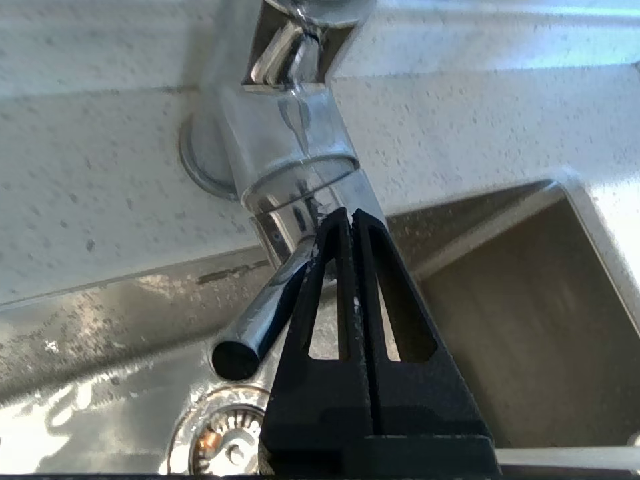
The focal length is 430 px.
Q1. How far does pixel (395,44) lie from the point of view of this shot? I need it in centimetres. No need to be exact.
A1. roughly 29 cm

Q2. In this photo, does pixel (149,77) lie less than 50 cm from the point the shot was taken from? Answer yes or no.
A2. yes

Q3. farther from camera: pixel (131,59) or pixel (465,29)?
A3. pixel (465,29)

